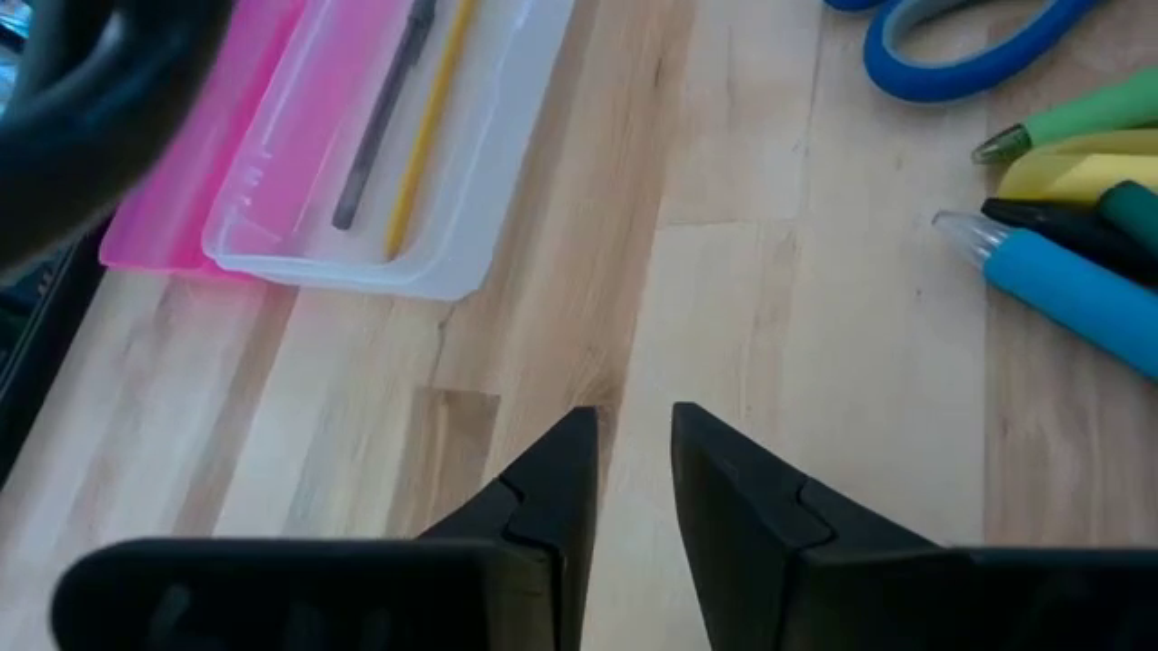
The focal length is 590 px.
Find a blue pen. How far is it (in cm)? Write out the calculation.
Pixel: (1104, 306)
Endpoints: (1039, 309), (1073, 254)
Apparent span = √((1073 - 1039)² + (309 - 254)²) = 65 px
Actual span ≈ 1.3 cm
Depth = focal length · actual span / apparent span = 590 · 1.3 / 65 = 11.8 cm
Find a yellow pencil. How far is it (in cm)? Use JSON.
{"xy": [456, 42], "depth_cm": 26.6}
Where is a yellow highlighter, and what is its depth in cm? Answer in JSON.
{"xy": [1068, 172], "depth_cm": 12.6}
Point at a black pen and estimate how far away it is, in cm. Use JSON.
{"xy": [400, 71], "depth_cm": 27.8}
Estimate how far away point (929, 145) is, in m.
0.152
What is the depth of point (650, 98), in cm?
20.5
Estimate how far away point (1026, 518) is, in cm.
11.6
